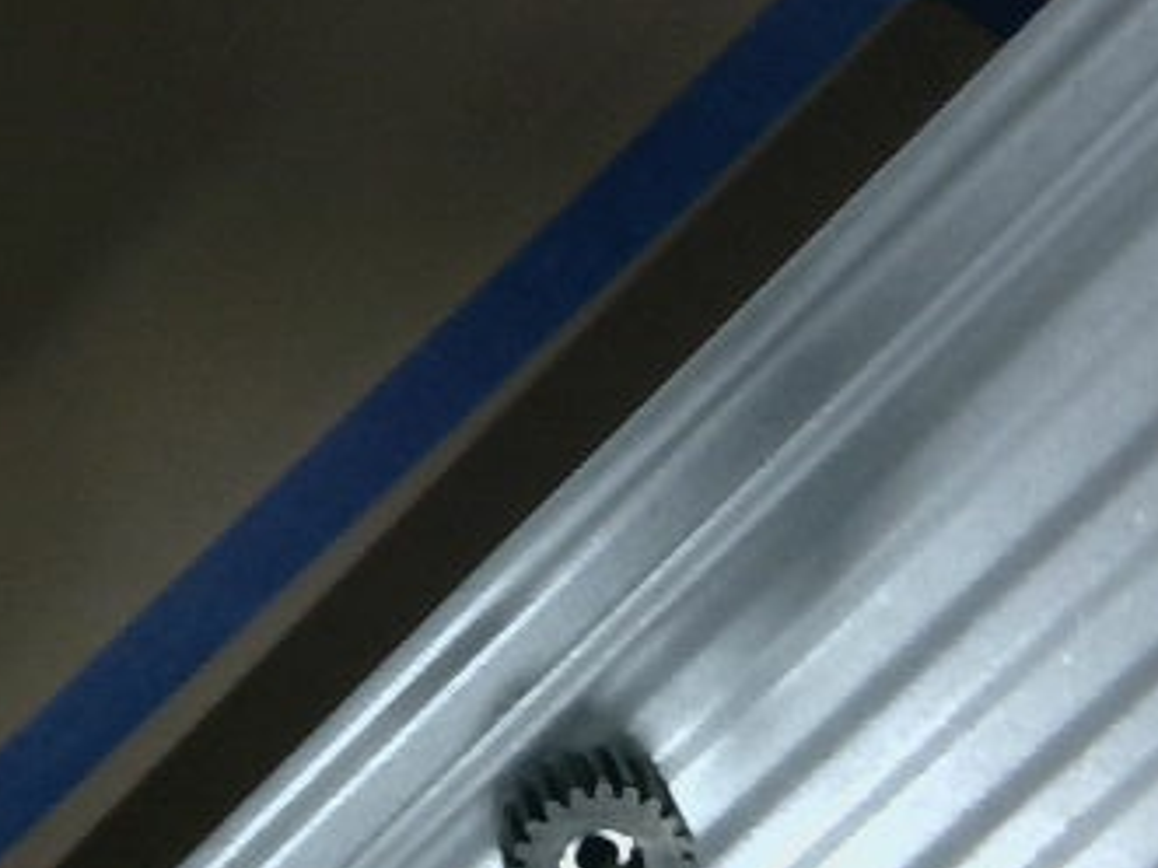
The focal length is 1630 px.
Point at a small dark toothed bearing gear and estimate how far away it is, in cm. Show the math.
Position in the image: (596, 845)
Edges: (504, 865), (687, 831)
Size in the image = √((687 - 504)² + (865 - 831)²) = 186 px
True size ≈ 2.1 cm
Depth = focal length · true size / size in the image = 1630 · 2.1 / 186 = 18.4 cm
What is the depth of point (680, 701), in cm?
19.1
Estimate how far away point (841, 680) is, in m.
0.189
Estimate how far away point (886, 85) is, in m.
0.181
